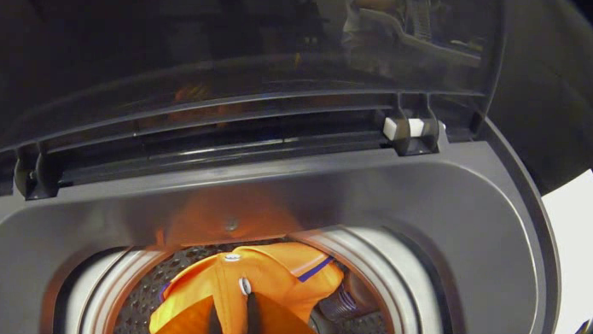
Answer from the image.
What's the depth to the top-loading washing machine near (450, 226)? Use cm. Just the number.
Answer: 17.1
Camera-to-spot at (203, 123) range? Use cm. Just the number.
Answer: 13.2
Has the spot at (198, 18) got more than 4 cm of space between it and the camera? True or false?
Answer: true
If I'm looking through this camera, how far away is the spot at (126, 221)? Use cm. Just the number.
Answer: 13.2
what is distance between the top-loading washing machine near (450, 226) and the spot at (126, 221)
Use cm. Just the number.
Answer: 20.7
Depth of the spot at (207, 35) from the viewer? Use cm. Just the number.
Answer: 10.3
